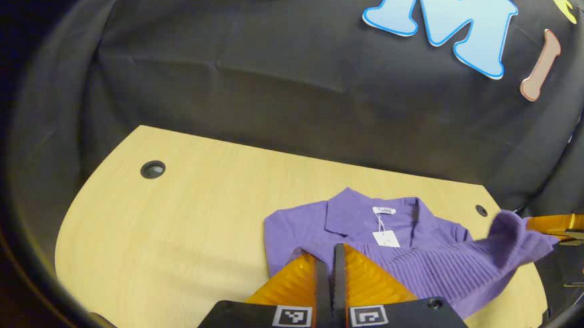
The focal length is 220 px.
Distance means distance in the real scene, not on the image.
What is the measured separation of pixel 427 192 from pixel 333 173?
0.284 metres

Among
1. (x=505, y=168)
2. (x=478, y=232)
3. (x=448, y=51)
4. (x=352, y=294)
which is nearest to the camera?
(x=352, y=294)

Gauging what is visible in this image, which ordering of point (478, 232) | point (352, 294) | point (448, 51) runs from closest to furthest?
point (352, 294)
point (448, 51)
point (478, 232)

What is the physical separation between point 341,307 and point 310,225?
302 mm

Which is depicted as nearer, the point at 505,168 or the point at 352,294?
the point at 352,294

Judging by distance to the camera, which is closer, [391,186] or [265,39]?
[265,39]

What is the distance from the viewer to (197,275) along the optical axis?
10.15 inches

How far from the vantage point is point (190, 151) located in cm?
48.4

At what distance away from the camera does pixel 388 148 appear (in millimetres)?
522

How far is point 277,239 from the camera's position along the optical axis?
12.75 inches

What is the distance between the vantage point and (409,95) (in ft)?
1.360

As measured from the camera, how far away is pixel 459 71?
0.345 m

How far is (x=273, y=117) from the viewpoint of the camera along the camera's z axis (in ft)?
1.678

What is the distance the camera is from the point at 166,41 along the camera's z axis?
1.414 ft

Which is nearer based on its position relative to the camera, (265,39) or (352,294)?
(352,294)

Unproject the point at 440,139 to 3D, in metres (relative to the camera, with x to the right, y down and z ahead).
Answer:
(0.401, -0.073, 0.480)

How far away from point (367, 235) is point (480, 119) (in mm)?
485

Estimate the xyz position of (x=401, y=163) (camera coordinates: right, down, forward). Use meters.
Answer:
(0.307, 0.000, 0.548)

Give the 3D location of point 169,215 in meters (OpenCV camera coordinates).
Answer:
(-0.224, 0.105, 0.332)

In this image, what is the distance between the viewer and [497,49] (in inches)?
10.64

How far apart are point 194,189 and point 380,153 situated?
46.3cm

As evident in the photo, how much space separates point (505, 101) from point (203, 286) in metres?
0.848

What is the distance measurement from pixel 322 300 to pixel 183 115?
2.059 feet
